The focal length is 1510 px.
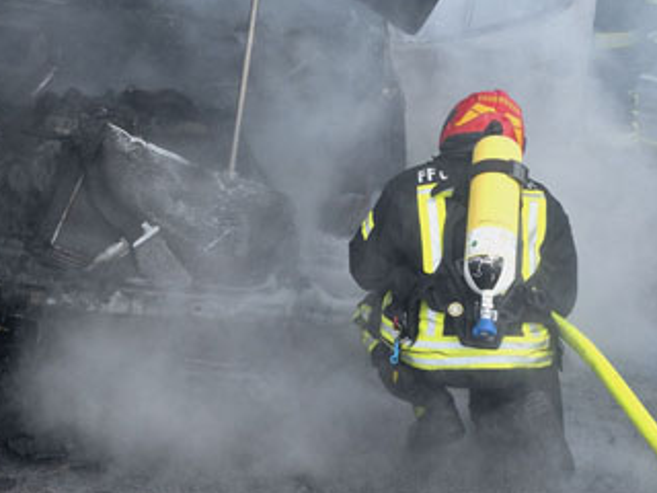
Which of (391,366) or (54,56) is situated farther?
(54,56)

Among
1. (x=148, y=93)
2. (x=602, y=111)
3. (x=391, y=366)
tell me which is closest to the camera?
(x=391, y=366)

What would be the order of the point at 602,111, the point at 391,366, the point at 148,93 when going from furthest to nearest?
the point at 602,111 → the point at 148,93 → the point at 391,366

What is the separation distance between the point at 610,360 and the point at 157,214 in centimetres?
193

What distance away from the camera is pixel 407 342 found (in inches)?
172

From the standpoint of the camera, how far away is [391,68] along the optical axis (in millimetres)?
5401

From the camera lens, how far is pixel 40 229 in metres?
5.00

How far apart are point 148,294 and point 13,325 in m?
0.42

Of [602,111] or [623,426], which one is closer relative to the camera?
[623,426]

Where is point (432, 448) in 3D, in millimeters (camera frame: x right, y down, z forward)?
(306, 592, 4480)

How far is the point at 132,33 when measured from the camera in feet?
18.0

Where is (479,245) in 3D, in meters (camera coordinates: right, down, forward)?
(0.42, 0.00, 4.19)

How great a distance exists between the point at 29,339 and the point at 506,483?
1500 millimetres

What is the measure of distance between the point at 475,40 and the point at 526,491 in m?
2.98

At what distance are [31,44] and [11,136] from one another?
0.44 m

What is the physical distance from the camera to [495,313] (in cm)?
427

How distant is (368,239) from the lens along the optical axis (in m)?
4.49

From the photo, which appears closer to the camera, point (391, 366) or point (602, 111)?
point (391, 366)

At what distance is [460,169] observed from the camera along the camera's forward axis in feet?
14.6

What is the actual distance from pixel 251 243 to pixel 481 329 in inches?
34.0

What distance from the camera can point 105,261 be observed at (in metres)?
4.80

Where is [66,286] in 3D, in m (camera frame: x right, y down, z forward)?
(-0.77, 0.12, 4.55)

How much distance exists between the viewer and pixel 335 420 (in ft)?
16.1
